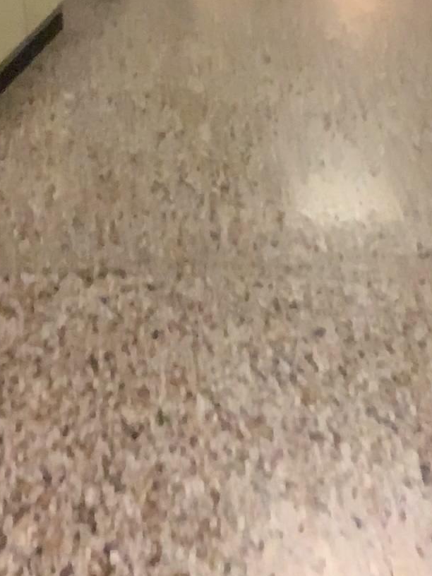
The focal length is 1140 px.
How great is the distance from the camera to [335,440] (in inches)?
92.1

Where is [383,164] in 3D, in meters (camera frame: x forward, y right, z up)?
(3.60, 0.54, 0.39)

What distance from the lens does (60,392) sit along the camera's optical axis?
2.52 meters

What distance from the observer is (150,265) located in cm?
304

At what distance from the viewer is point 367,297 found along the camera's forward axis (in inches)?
112

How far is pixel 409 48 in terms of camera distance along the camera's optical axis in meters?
4.64

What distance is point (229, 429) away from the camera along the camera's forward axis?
238 centimetres

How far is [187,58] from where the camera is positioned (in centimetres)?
461

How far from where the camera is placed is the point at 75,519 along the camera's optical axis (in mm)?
2161

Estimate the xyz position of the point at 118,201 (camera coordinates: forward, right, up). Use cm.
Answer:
(341, -29, 26)

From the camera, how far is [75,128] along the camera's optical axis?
396 cm

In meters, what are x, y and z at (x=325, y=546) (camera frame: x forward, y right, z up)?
(2.07, 0.19, -0.45)
